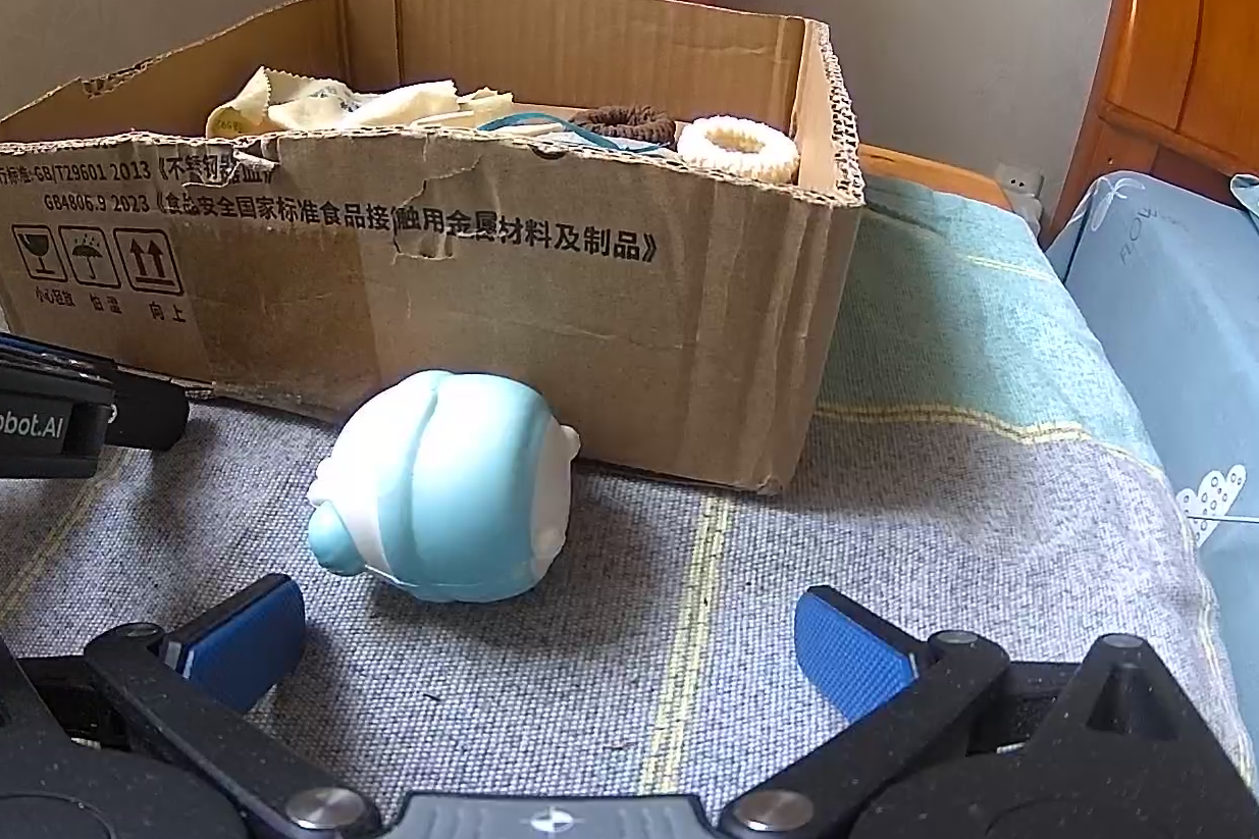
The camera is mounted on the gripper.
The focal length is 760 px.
Input: From which side should air be blown at the box at <415, 265> to move it toward the photo's middle, right or left?
(A) right
(B) left
Output: (B) left
Input: Drag the box at <415, 265> horizontally toward the nearest side edge of the frame. Which of its sides is at the front, left or right?
(A) right
(B) left
Output: (B) left
